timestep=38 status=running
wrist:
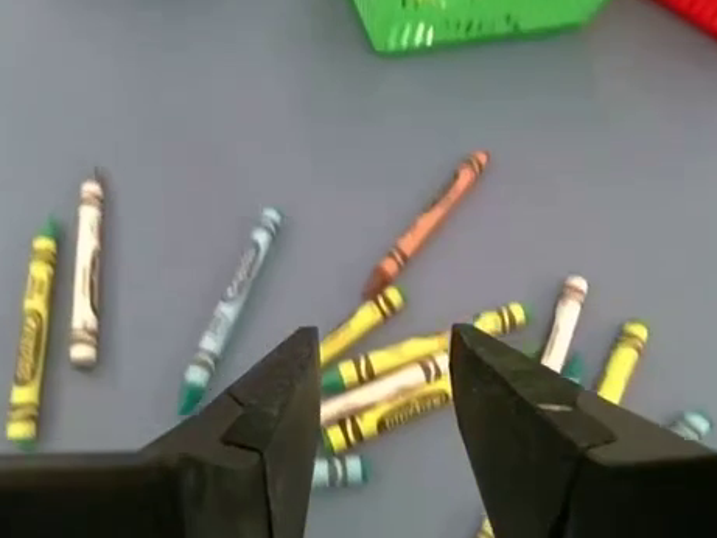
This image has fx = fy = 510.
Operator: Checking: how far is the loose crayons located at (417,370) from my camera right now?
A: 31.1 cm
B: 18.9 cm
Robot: B: 18.9 cm
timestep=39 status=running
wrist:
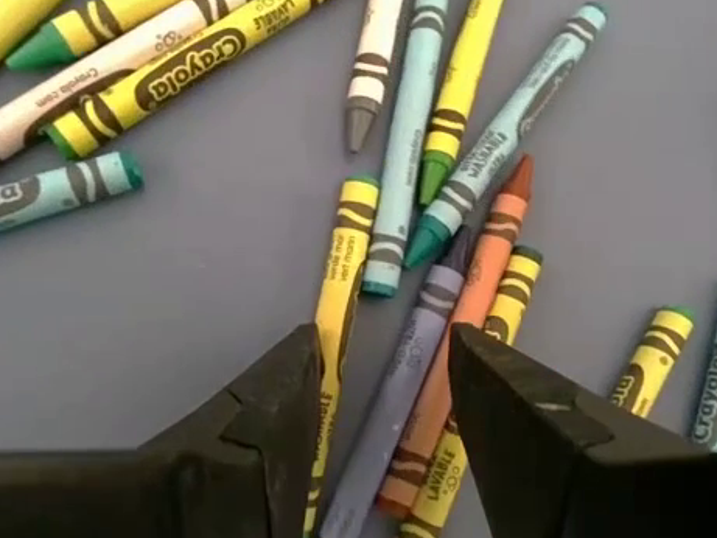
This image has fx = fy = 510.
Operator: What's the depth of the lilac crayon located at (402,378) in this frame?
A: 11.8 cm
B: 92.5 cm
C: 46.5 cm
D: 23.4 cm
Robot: A: 11.8 cm
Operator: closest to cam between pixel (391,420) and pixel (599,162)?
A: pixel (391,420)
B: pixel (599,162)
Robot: A: pixel (391,420)
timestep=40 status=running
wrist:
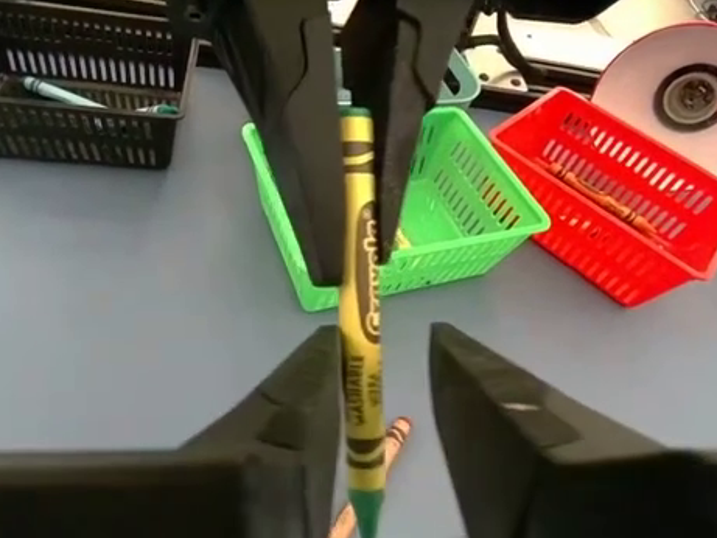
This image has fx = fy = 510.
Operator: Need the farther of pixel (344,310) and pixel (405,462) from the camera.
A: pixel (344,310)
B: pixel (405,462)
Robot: B: pixel (405,462)
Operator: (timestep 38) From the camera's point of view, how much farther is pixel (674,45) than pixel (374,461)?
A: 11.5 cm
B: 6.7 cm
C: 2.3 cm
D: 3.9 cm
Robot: A: 11.5 cm
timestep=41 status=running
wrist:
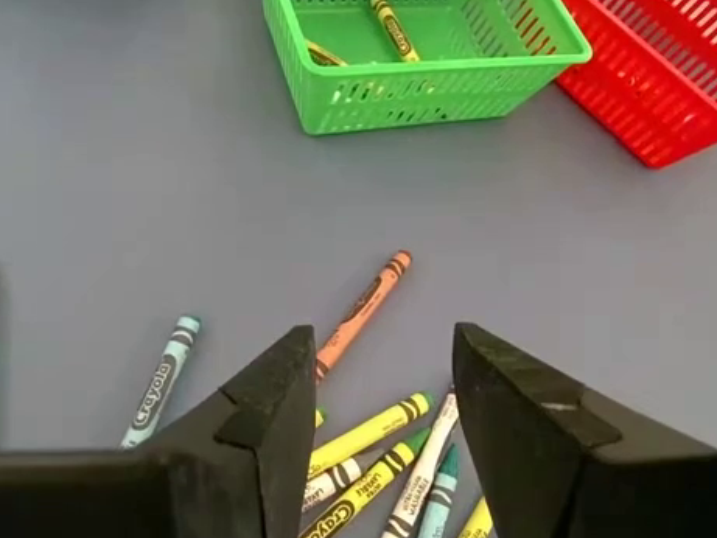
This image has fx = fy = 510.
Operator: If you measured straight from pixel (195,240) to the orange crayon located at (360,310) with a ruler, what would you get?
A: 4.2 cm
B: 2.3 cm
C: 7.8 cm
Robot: C: 7.8 cm
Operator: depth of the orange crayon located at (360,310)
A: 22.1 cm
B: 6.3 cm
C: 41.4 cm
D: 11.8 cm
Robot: A: 22.1 cm
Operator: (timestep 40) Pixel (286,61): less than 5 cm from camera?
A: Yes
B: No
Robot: B: No
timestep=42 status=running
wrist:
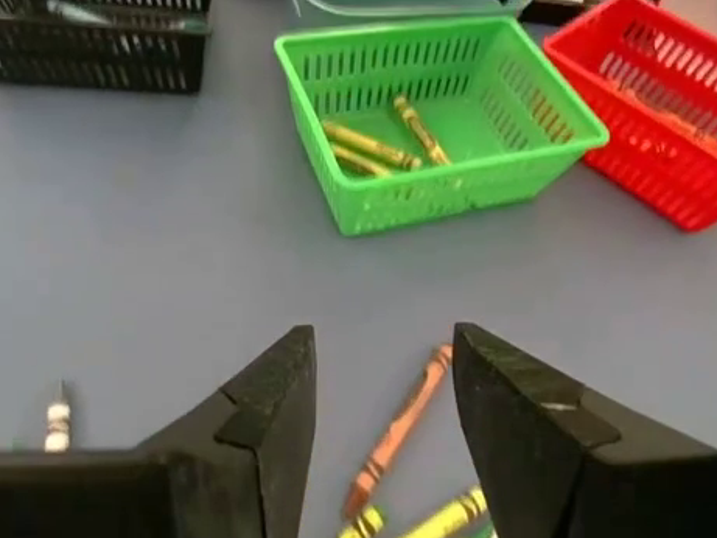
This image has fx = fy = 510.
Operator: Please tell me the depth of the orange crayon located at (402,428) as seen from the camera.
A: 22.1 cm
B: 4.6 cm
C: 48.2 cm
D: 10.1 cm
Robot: A: 22.1 cm
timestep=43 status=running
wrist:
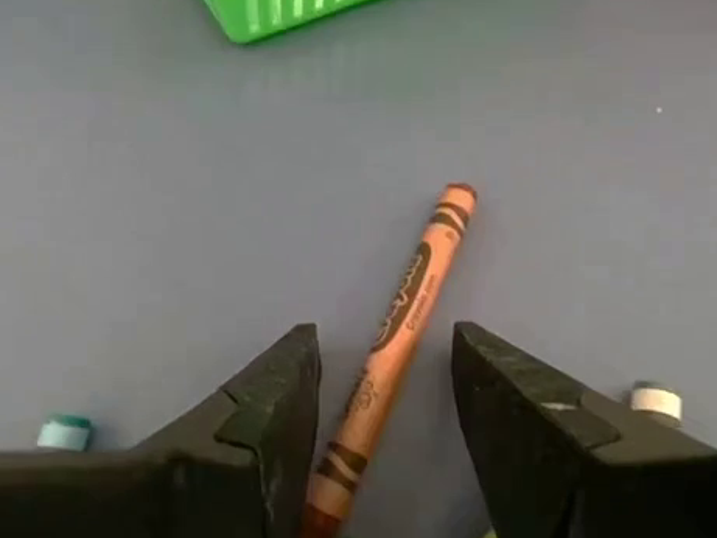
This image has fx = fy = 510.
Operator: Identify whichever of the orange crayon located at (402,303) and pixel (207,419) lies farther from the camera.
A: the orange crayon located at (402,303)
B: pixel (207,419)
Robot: A: the orange crayon located at (402,303)
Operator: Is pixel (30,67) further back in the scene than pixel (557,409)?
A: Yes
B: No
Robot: A: Yes
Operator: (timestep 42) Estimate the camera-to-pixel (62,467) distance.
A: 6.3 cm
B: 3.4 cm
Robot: B: 3.4 cm
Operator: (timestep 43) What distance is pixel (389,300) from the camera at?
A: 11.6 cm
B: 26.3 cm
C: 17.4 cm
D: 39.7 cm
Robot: A: 11.6 cm
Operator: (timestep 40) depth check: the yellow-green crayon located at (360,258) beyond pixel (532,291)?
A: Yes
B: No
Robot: B: No
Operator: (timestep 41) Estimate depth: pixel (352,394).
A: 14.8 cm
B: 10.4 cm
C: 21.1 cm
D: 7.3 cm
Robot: C: 21.1 cm
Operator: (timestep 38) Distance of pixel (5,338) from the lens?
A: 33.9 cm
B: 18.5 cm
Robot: B: 18.5 cm
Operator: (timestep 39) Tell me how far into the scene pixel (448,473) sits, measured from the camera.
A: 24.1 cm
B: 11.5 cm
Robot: B: 11.5 cm
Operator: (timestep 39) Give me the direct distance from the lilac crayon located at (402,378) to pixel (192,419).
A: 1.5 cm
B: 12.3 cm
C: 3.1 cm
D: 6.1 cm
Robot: D: 6.1 cm
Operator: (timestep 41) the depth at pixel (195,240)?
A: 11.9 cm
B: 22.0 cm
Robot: B: 22.0 cm
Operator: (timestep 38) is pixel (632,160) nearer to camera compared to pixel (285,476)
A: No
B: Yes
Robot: A: No
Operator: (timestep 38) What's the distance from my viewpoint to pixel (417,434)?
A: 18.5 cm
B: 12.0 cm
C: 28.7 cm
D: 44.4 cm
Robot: A: 18.5 cm
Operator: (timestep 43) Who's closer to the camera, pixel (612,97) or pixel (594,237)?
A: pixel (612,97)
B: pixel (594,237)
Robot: B: pixel (594,237)
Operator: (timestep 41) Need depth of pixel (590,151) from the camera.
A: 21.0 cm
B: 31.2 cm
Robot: B: 31.2 cm
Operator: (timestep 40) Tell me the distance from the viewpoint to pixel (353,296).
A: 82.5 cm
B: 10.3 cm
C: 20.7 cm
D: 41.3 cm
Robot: B: 10.3 cm
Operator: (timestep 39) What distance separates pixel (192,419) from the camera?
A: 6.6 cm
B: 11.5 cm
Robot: A: 6.6 cm
